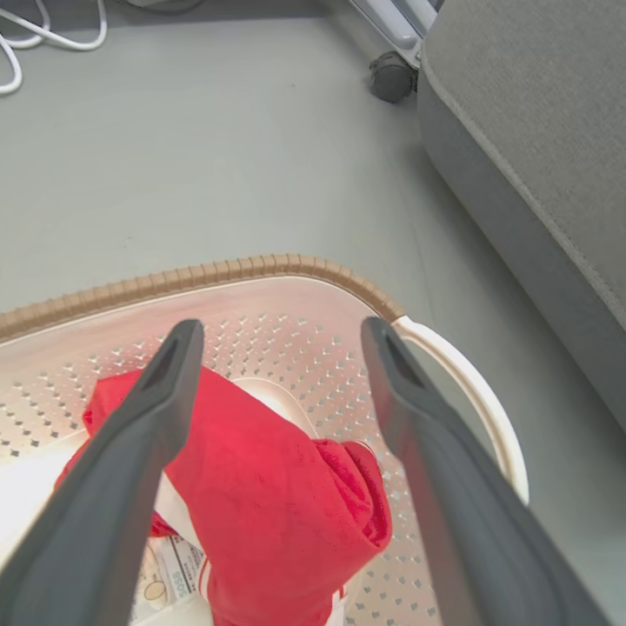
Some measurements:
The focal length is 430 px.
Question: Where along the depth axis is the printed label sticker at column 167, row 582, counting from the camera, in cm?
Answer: About 26.8 centimeters

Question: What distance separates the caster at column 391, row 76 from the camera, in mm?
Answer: About 562 millimeters

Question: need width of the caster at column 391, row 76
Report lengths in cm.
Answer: About 6.8 centimeters

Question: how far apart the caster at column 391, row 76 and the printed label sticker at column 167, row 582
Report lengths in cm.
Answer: About 60.1 centimeters

